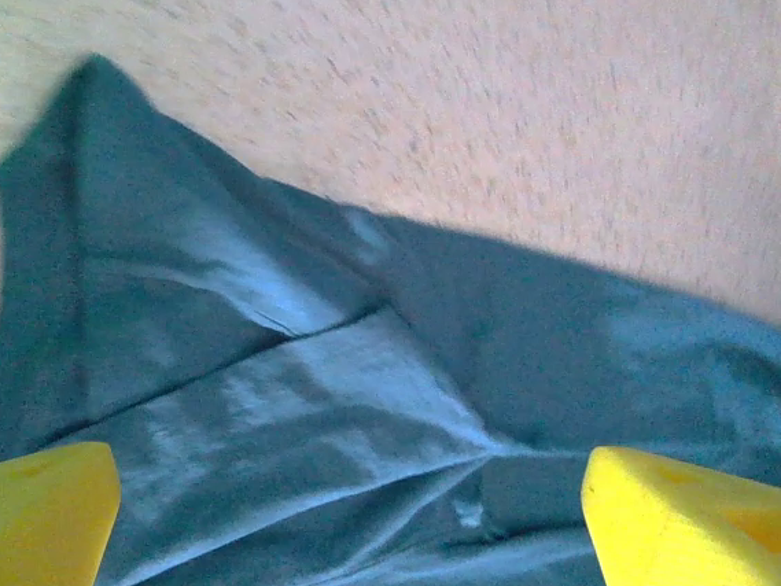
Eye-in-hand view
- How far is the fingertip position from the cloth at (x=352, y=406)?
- 0.154 m.
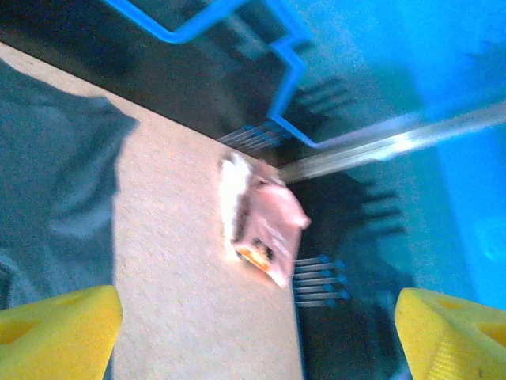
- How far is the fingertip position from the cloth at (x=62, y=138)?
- 0.400 m.
